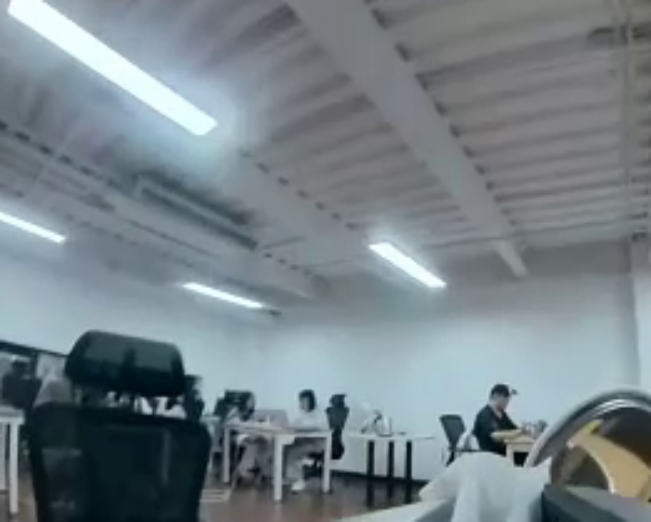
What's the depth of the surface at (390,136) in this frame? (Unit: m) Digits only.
2.72
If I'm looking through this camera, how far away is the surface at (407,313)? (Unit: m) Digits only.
4.60
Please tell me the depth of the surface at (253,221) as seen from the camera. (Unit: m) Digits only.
4.15
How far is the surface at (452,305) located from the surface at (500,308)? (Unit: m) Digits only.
0.58
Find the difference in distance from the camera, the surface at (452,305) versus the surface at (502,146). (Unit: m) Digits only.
1.77
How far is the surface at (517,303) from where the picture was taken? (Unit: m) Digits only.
3.82
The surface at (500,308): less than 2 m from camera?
no
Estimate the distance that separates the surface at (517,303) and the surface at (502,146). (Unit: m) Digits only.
2.06
